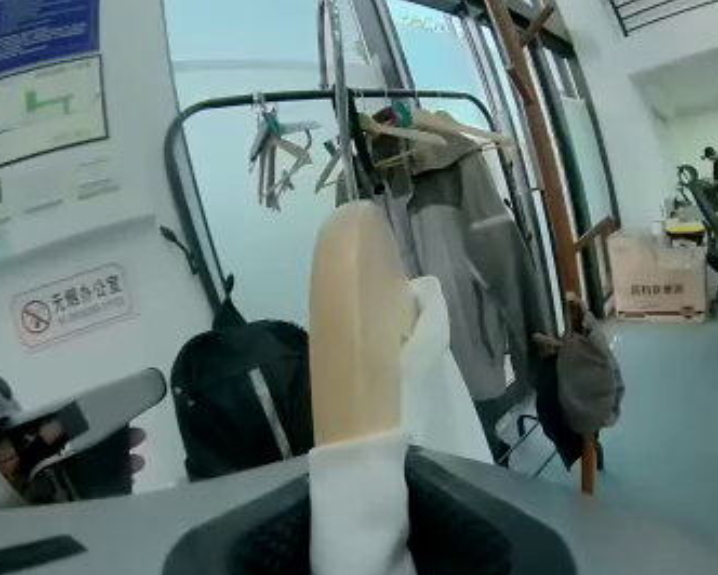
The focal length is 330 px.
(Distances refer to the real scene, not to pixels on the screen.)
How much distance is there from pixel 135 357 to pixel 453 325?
0.789 metres

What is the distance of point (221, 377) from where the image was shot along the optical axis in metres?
0.559

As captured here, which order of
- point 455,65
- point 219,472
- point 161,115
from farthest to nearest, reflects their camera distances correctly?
1. point 455,65
2. point 161,115
3. point 219,472

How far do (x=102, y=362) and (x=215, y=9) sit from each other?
1.252m

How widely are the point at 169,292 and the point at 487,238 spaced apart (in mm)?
714

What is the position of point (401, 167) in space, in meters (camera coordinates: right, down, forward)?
(0.107, -0.311, 0.810)

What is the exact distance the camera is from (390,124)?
759 millimetres

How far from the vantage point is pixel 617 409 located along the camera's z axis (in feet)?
1.582

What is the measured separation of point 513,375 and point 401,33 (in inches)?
64.02

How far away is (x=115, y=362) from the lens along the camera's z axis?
577 mm

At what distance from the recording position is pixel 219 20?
3.191ft

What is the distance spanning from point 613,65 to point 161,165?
4.248m

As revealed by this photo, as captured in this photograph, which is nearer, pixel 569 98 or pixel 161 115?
pixel 161 115

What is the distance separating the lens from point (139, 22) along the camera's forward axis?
1.801ft

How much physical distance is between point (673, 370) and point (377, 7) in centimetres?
248.1

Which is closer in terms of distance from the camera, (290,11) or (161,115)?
(161,115)

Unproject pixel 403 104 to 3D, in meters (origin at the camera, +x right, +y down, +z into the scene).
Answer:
(0.100, -0.434, 0.708)

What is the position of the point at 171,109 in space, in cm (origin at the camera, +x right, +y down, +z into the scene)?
(-40.7, -38.0, 60.6)

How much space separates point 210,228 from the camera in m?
0.931

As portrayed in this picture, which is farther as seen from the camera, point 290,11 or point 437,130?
point 290,11

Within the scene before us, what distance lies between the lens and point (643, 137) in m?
2.718

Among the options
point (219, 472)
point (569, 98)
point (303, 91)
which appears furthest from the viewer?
point (569, 98)

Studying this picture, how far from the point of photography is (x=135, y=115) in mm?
566
